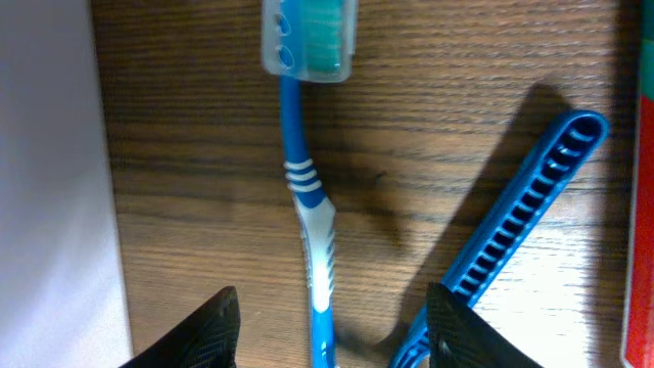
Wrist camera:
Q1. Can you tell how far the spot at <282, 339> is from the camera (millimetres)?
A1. Depth: 135mm.

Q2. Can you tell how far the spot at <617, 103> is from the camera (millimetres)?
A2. Depth: 91mm.

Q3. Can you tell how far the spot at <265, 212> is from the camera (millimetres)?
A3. Depth: 122mm.

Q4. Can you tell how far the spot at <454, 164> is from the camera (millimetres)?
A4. Depth: 104mm.

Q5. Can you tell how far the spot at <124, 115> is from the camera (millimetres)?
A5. Depth: 123mm.

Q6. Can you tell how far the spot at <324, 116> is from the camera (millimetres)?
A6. Depth: 108mm.

